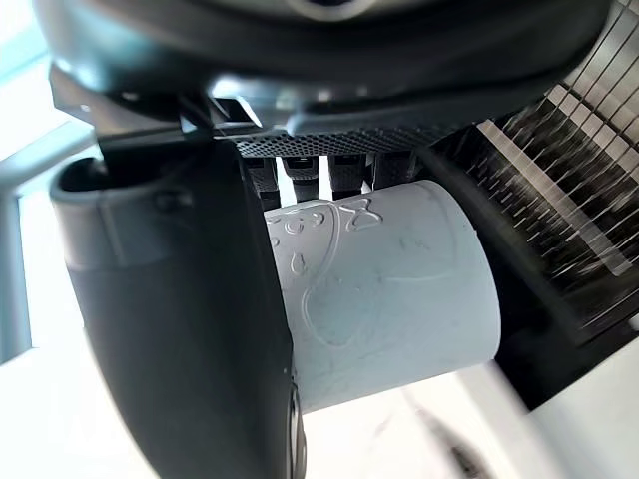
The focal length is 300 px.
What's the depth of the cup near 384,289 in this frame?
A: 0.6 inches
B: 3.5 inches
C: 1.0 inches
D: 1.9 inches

B

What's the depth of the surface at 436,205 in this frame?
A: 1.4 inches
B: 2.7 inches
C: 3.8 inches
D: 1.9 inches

C

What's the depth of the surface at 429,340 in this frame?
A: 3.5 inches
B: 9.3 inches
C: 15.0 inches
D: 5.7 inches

A

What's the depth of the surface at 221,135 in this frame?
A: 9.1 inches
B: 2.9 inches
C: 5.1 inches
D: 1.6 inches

B

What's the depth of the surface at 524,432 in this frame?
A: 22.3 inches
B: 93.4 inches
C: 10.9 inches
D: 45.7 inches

C

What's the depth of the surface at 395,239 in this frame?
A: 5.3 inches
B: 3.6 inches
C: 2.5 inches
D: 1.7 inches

B

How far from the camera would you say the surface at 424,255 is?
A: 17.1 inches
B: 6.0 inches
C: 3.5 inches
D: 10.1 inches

C

